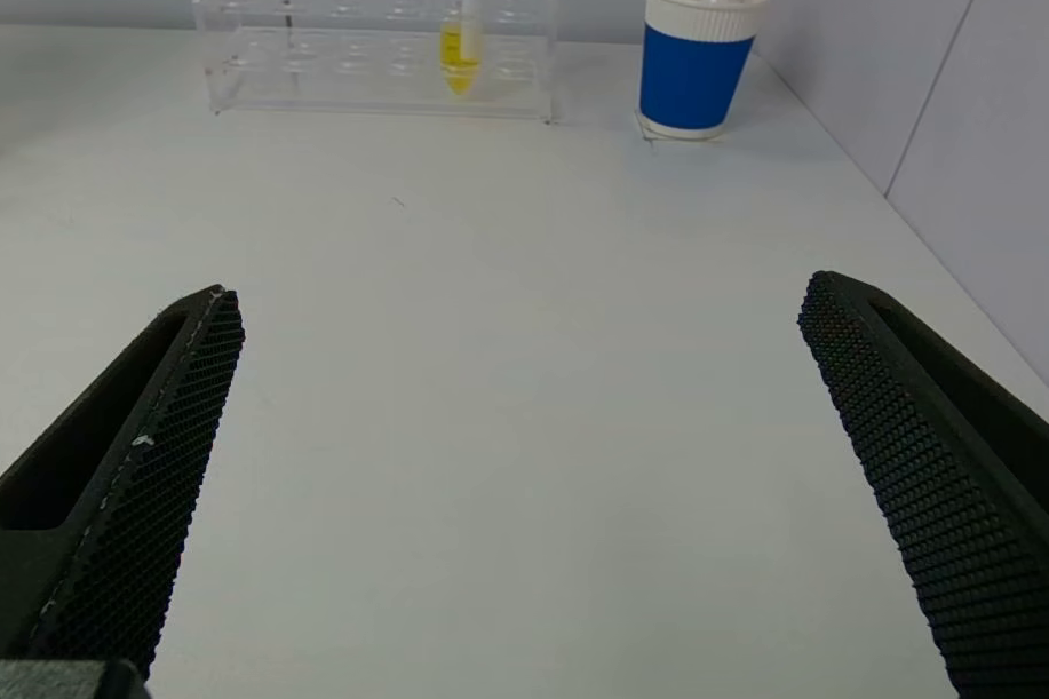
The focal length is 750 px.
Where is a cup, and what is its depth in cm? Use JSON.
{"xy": [700, 30], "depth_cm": 45.0}
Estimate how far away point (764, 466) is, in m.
0.282
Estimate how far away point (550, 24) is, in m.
0.563
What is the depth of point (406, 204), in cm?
42.4
